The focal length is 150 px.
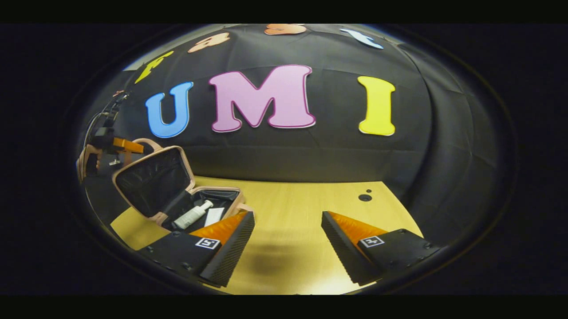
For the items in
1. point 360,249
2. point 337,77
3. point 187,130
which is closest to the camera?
point 360,249

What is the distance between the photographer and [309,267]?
0.781ft

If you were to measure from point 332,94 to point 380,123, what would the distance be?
0.734ft

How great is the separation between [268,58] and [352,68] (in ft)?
0.97

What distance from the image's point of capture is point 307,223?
38.6 centimetres

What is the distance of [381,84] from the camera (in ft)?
1.17

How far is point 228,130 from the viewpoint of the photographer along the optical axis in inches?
18.74

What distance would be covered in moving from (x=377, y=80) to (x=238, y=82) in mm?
510

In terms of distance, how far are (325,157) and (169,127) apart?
70.3cm

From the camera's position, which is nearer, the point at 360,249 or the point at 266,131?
the point at 360,249

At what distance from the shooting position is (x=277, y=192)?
1.802 feet

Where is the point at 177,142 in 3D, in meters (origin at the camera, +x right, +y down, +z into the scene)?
(-0.500, -0.109, 0.510)

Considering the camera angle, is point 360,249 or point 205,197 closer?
point 360,249

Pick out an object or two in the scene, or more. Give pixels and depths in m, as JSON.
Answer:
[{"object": "suitcase", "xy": [178, 195], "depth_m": 0.408}, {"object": "yellow wooden tabletop", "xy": [293, 208], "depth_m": 0.460}, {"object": "white bottle", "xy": [193, 215], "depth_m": 0.367}, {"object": "flat white packet", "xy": [214, 215], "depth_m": 0.399}]

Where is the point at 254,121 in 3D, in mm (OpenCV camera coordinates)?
(-102, -162, 458)

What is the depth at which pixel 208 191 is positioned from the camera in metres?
0.50

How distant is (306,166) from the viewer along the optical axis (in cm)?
54.4

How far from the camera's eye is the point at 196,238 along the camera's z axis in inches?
2.85
